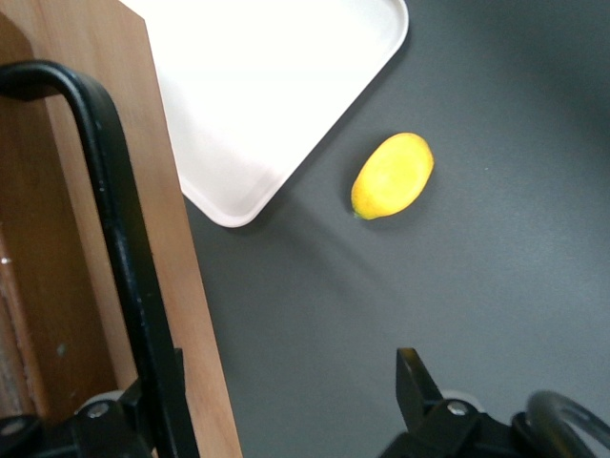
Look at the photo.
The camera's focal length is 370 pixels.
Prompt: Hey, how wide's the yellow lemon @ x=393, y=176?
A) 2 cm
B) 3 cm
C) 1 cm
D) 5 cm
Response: D

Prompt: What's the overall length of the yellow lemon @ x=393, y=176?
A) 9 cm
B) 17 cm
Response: A

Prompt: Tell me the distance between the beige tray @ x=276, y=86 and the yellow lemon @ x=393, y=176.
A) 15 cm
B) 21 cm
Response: A

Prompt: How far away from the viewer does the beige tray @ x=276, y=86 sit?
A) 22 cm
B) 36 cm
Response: B

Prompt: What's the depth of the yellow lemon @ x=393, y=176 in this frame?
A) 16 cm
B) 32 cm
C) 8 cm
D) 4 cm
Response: B

